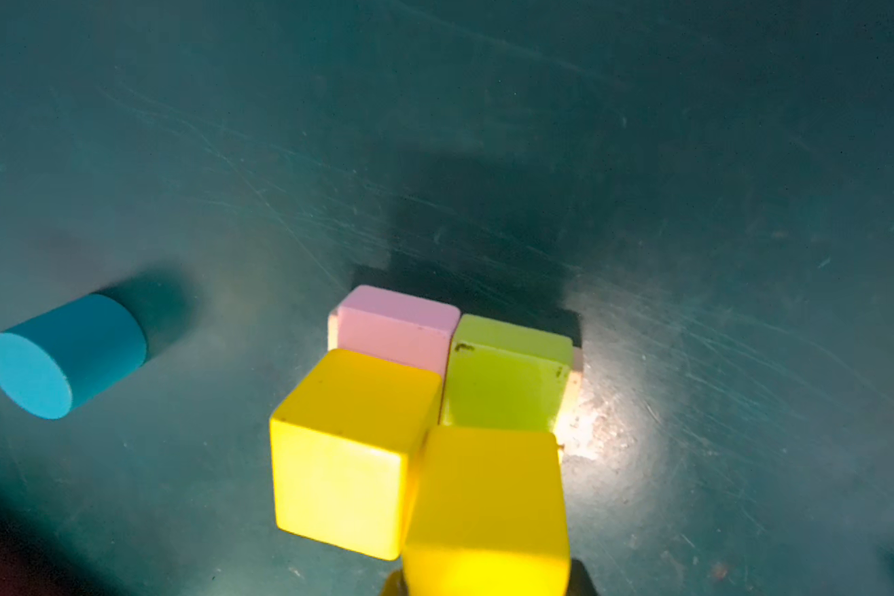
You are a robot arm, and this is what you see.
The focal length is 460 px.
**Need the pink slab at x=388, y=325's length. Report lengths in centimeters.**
3.0 centimeters

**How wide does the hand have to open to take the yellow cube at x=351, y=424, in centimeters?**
3.1 centimeters

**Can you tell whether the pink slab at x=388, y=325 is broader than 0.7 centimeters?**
yes

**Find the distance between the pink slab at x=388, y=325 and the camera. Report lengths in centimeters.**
11.4 centimeters

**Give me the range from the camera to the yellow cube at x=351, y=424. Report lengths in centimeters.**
9.6 centimeters

